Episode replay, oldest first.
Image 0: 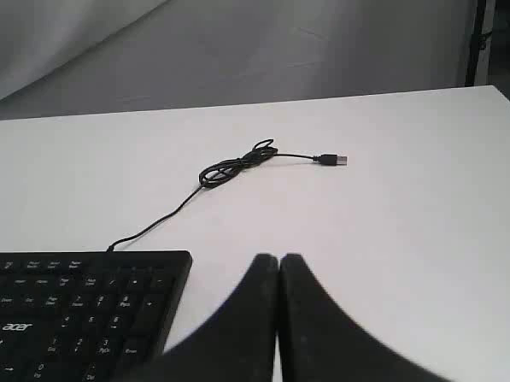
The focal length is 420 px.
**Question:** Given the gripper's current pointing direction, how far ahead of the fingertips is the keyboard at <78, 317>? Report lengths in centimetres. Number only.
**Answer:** 14.8

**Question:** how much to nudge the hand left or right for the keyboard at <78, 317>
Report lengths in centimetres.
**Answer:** left by 13.6

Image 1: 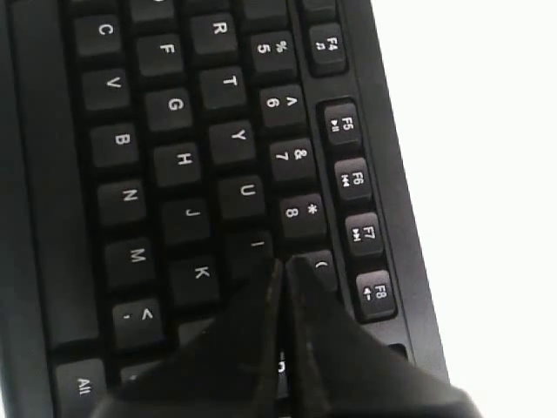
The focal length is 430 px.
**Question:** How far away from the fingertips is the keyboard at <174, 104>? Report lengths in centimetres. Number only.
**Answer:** 7.6

